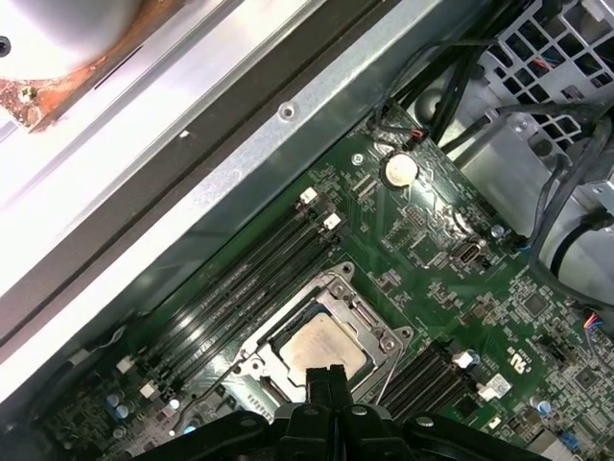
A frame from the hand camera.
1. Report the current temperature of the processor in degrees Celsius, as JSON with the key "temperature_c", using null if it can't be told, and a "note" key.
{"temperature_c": null, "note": "The temperature can't be told from the photo."}
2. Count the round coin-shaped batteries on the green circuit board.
One
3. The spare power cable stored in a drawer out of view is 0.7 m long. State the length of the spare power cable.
0.7 m
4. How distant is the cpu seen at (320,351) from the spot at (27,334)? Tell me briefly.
approx 168 mm
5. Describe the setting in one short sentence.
It is the inside of an opened computer with a green circuit board in a metal case.
